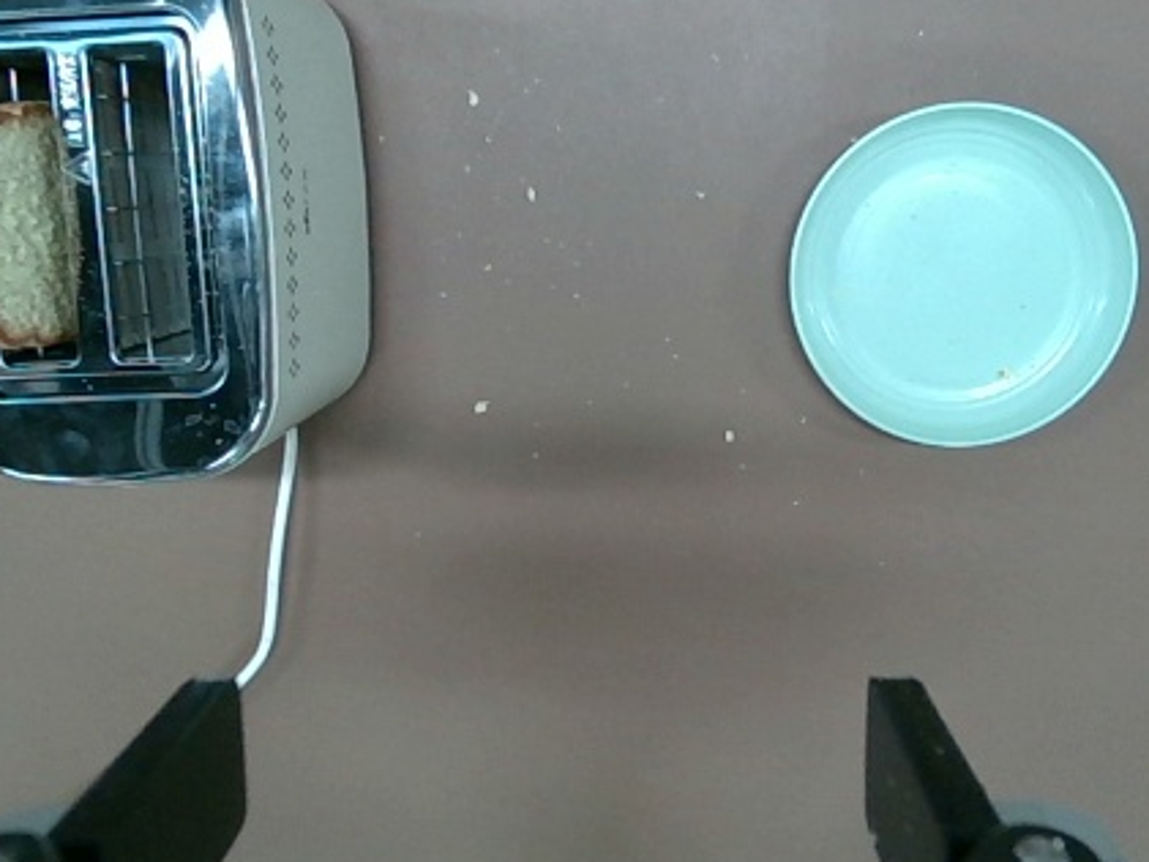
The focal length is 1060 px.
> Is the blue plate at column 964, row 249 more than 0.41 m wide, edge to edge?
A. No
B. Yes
A. No
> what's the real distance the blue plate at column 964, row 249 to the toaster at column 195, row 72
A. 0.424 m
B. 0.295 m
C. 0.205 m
A. 0.424 m
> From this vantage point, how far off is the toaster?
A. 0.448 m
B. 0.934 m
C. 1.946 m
A. 0.448 m
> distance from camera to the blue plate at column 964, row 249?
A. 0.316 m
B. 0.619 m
B. 0.619 m
